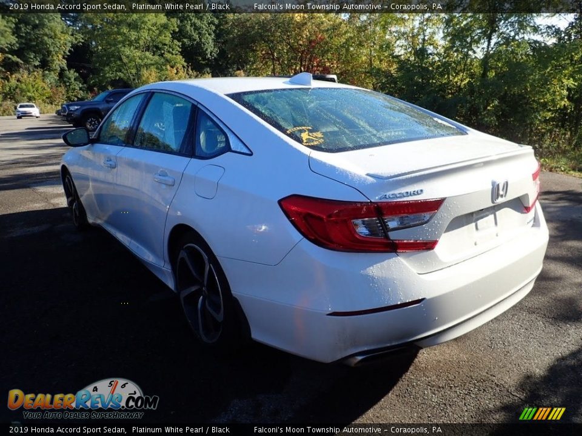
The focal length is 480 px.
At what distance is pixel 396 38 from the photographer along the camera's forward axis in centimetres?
1232

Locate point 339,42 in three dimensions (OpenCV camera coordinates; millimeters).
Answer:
(1673, -6017, 16359)

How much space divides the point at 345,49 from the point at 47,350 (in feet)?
47.0

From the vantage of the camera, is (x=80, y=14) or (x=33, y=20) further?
(x=33, y=20)

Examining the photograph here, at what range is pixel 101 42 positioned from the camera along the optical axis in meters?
27.4

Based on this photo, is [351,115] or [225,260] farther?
[351,115]

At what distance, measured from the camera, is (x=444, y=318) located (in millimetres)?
2086

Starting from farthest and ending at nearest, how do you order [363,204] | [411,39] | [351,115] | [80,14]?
[80,14], [411,39], [351,115], [363,204]

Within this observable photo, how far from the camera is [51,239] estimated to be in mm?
5078

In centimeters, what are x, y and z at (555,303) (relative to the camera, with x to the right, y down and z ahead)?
(187, 60, 337)

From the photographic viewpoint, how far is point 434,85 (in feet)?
35.7

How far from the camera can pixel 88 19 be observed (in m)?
27.1

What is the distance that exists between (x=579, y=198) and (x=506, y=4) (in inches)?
222

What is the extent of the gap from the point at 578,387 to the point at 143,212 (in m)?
2.81

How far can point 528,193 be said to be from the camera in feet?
8.33

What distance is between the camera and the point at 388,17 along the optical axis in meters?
12.7

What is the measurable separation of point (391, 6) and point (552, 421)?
12.5 m

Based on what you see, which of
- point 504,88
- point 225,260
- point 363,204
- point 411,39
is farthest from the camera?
point 411,39

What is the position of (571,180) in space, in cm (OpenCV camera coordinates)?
(443, -60, 754)

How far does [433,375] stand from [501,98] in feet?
30.5

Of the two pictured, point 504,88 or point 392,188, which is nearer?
point 392,188

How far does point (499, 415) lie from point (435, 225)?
100 centimetres

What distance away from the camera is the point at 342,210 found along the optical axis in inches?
77.7
